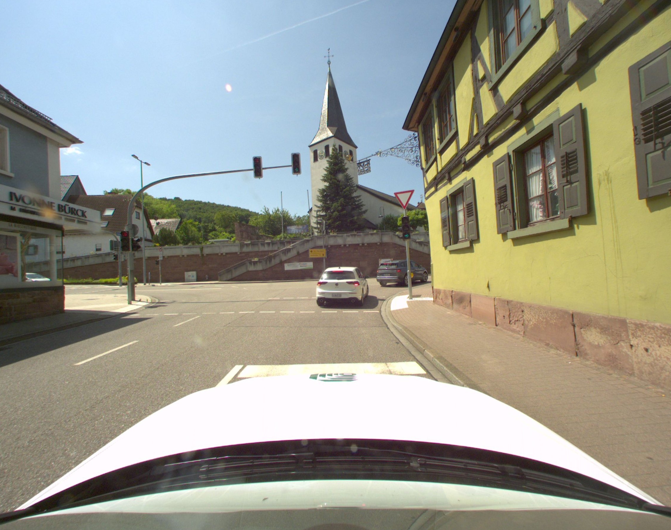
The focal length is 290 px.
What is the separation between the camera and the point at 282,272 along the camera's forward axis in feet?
115

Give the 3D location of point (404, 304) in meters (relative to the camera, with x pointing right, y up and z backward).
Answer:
(2.41, -1.37, -10.16)

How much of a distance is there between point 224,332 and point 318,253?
28.0 m

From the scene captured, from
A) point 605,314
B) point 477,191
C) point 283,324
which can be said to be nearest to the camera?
point 605,314

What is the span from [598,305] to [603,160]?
5.64ft

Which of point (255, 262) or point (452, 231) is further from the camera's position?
point (255, 262)

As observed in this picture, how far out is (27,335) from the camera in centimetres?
679

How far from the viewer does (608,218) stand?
3448mm

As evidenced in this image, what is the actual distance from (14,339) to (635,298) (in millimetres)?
11318

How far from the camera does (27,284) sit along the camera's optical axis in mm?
8982

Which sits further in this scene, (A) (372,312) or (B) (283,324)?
(A) (372,312)

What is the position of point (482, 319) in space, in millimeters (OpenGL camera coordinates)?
(3257, -1198, -6464)

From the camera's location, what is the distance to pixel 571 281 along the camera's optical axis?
4031 millimetres

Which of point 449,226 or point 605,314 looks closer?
point 605,314

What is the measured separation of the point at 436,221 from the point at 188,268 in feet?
119

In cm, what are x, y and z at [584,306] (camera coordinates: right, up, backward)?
(326, -53, -384)

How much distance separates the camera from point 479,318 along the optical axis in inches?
261

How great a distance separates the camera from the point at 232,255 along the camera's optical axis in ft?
124

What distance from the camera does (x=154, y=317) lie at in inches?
362

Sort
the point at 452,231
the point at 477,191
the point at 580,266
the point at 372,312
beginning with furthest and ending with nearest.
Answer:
the point at 372,312
the point at 452,231
the point at 477,191
the point at 580,266

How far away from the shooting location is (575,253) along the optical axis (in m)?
3.94

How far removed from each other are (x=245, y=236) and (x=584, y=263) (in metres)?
43.2

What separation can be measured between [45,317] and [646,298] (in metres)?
14.4
